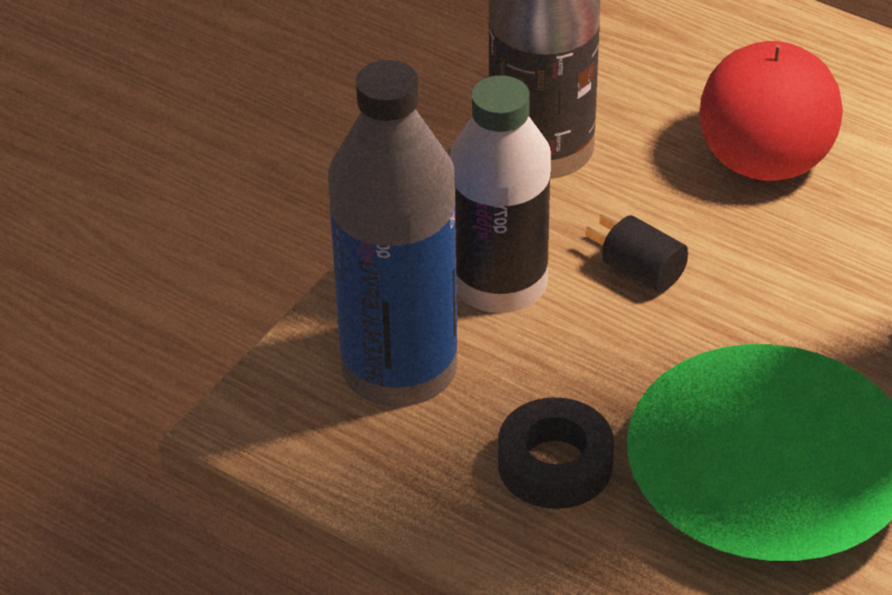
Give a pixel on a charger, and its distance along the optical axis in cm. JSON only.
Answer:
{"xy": [641, 252], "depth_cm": 125.7}

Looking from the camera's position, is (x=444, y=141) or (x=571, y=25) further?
(x=444, y=141)

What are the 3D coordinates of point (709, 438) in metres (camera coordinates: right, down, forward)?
(0.138, 0.074, 1.189)

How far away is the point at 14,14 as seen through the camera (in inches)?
116.87

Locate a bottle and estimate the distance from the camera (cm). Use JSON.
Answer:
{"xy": [394, 244], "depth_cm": 112.8}

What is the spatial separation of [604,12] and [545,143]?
0.26m

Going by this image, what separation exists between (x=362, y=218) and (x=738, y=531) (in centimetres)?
24.5

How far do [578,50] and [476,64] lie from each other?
5.294 feet

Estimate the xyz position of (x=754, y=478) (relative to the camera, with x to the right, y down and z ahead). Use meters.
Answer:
(0.159, 0.093, 1.169)

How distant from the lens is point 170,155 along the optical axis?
9.083 feet

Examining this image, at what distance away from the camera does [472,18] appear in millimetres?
2949

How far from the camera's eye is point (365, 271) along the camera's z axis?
3.757 ft

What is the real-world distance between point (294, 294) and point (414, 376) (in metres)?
1.41

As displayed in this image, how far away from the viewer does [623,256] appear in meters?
1.26

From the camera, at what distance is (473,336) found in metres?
1.25

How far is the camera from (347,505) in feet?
3.83

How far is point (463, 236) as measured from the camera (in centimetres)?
123.2

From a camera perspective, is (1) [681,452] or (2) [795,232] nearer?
(1) [681,452]

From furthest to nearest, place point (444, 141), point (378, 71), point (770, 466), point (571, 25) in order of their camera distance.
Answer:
point (444, 141) > point (571, 25) > point (770, 466) > point (378, 71)
